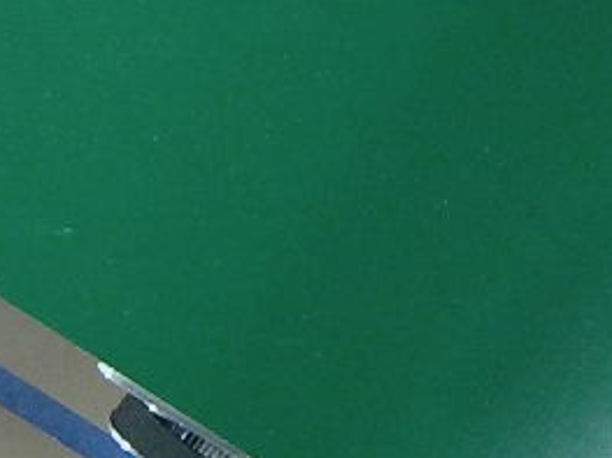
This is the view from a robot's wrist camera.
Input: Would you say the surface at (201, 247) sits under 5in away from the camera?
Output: no
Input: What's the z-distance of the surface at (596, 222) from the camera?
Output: approximately 9.7in
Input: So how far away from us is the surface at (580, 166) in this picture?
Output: approximately 9.6in
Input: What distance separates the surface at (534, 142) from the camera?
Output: approximately 9.5in
